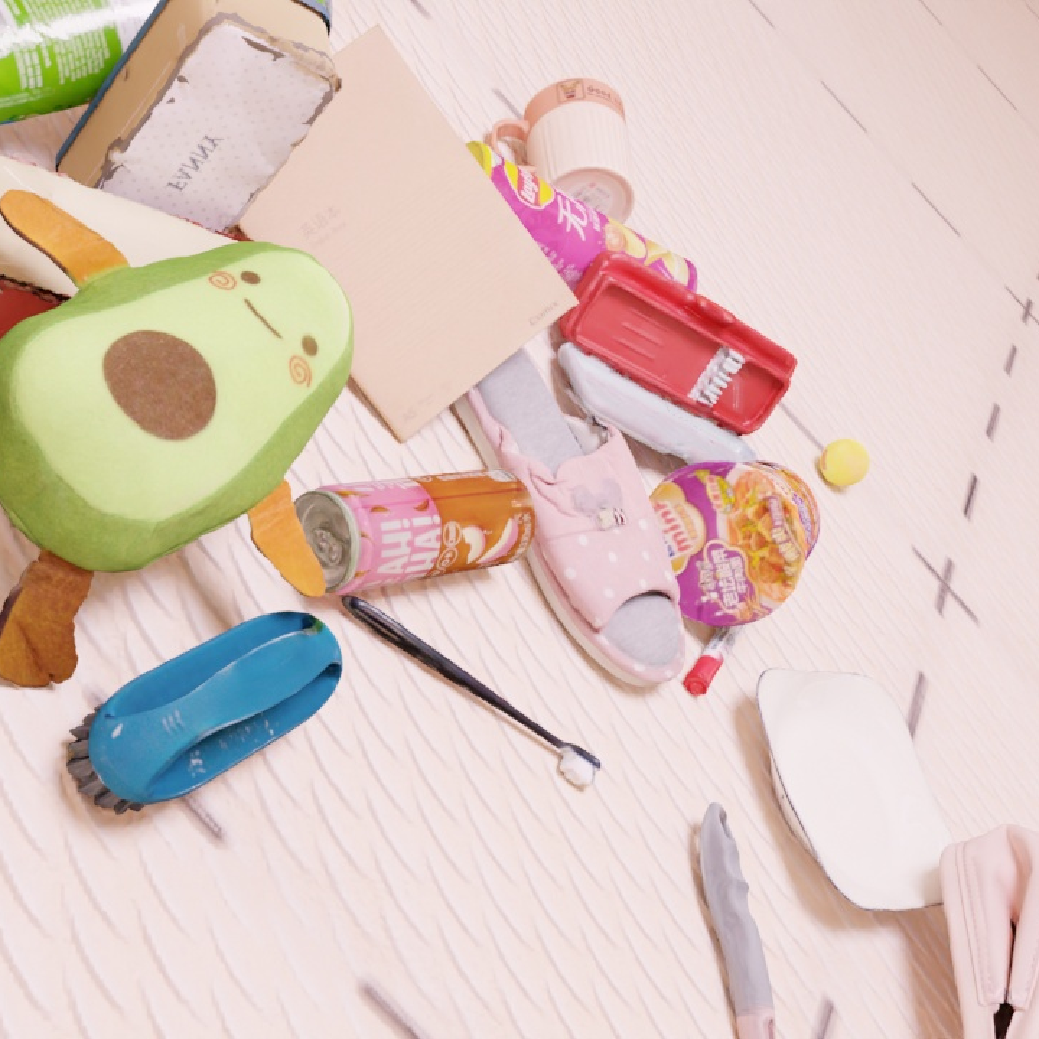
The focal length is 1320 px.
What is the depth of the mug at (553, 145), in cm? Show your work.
Edge pixels: (493, 126), (632, 212)
Physical size ≈ 13.0 cm
Size in the image = √((632 - 493)² + (212 - 126)²) = 163 px
Distance from the camera = focal length × physical size / size in the image = 1320 × 13.0 / 163 = 105.3 cm
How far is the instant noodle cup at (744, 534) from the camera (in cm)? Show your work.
Edge pixels: (654, 509), (818, 509)
Physical size ≈ 11.1 cm
Size in the image = 818 - 654 = 164 px
Distance from the camera = focal length × physical size / size in the image = 1320 × 11.1 / 164 = 89.3 cm
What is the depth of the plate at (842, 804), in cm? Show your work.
Edge pixels: (797, 669), (897, 911)
Physical size ≈ 17.2 cm
Size in the image = √((897 - 797)² + (911 - 669)²) = 262 px
Distance from the camera = focal length × physical size / size in the image = 1320 × 17.2 / 262 = 86.7 cm
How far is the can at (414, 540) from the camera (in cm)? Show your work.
Edge pixels: (309, 543), (533, 508)
Physical size ≈ 12.5 cm
Size in the image = √((533 - 309)² + (543 - 508)²) = 227 px
Distance from the camera = focal length × physical size / size in the image = 1320 × 12.5 / 227 = 72.7 cm
